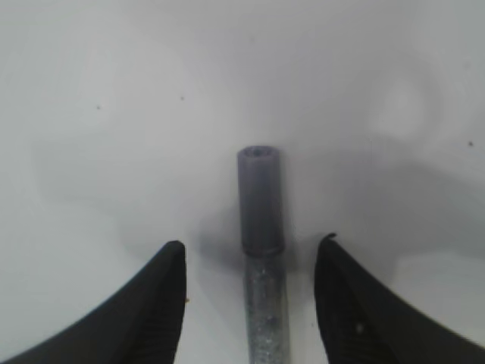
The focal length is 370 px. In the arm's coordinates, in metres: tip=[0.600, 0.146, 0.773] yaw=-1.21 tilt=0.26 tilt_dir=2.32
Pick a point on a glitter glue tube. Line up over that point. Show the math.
Glitter glue tube: at (261, 251)
Spot straight below the gripper: (249, 267)
Gap right in the picture: about 0.005 m
Gap up in the picture: about 0.010 m
Picture right, in the arm's axes = (cos(yaw), sin(yaw)) = (cos(-1.21), sin(-1.21)) = (0.353, -0.936)
Picture up, in the arm's axes = (-sin(yaw), cos(yaw)) = (0.936, 0.353)
Move = gap right * picture right + gap up * picture up = 0.005 * (0.353, -0.936) + 0.010 * (0.936, 0.353) = (0.011, -0.001) m
Target = tip + move = (0.600, 0.146) + (0.011, -0.001) = (0.611, 0.145) m
Distance to move = sqrt(0.011^2 + (-0.001)^2) = 0.011 m
Lined up before moving (within 0.02 m)? 0.011 < 0.02, so yes
